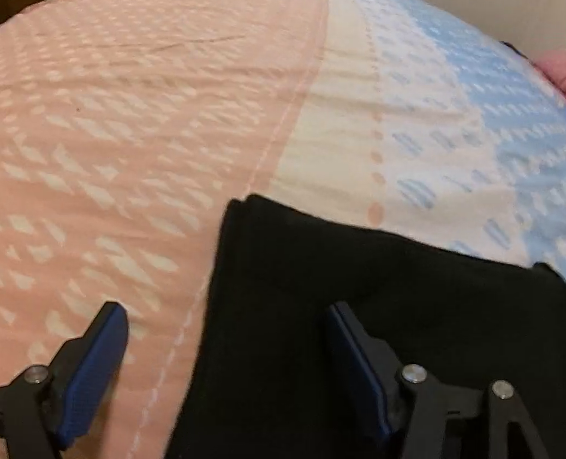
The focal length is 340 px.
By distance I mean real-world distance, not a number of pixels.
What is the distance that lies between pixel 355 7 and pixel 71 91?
575 millimetres

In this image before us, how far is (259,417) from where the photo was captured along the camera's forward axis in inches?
3.93

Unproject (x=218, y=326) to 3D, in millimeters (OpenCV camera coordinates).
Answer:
(-22, 35, 115)

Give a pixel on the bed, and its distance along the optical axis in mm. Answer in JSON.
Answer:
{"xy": [123, 111], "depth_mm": 180}

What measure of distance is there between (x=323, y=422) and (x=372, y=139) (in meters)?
0.20

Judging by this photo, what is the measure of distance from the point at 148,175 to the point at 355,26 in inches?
17.46

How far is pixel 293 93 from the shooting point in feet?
0.83

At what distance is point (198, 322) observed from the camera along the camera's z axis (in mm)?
120

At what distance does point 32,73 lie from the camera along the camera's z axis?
0.18m

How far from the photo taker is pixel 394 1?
2.441ft

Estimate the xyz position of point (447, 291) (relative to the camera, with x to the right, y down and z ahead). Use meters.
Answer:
(0.084, 0.031, 0.152)

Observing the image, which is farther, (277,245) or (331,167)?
(331,167)

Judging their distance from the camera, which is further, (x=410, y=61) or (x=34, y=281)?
(x=410, y=61)

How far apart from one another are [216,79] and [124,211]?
14.5cm

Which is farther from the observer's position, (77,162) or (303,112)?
(303,112)

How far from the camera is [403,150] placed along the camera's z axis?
0.25 m

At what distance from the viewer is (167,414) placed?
0.316 feet

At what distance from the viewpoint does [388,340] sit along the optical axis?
13.3cm

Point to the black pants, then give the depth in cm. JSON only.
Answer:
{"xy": [451, 313], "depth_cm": 14.9}
